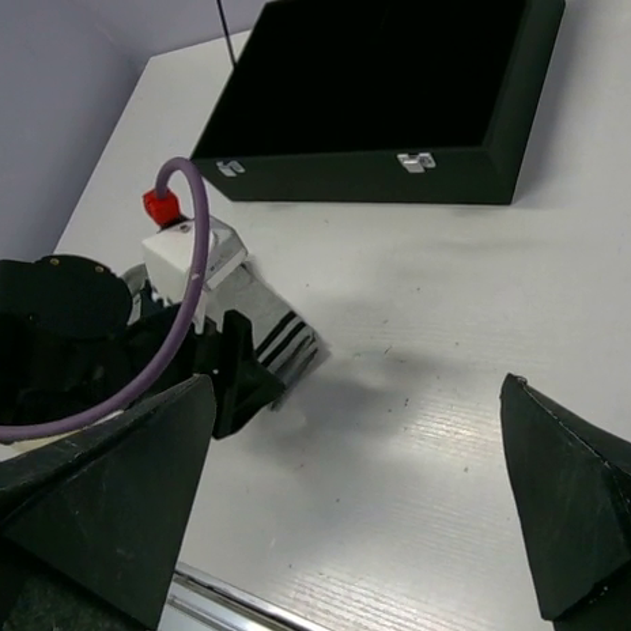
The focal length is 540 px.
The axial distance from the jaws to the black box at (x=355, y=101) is 42.3 cm.
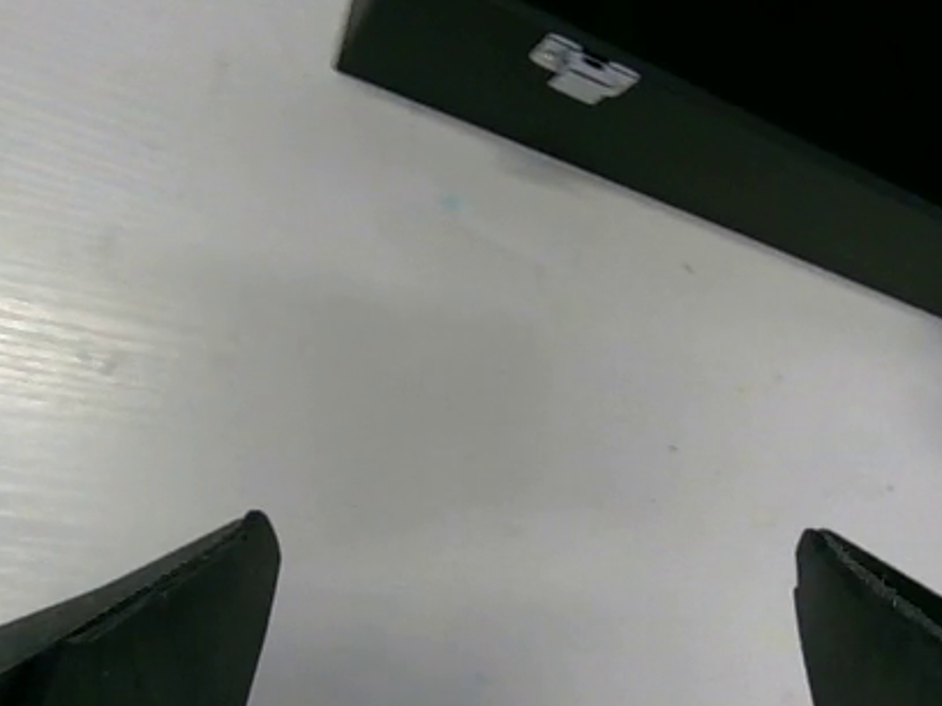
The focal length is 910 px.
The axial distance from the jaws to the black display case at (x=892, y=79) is 27.3 cm.
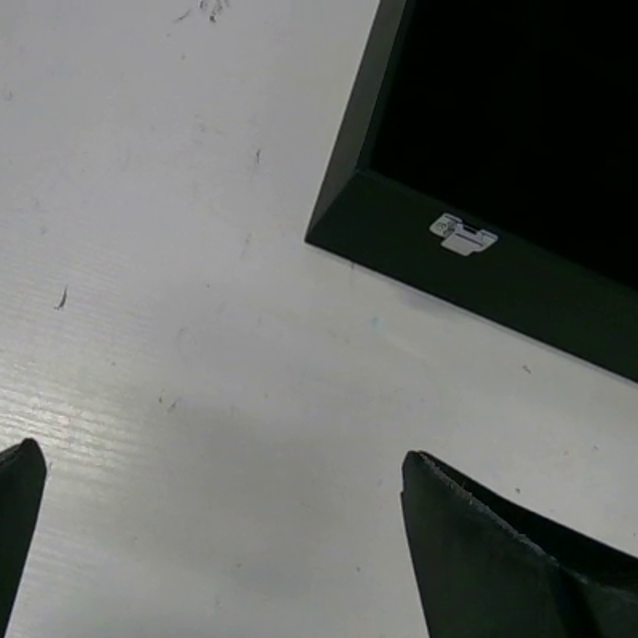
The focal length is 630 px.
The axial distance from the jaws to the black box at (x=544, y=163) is 25.7 cm.
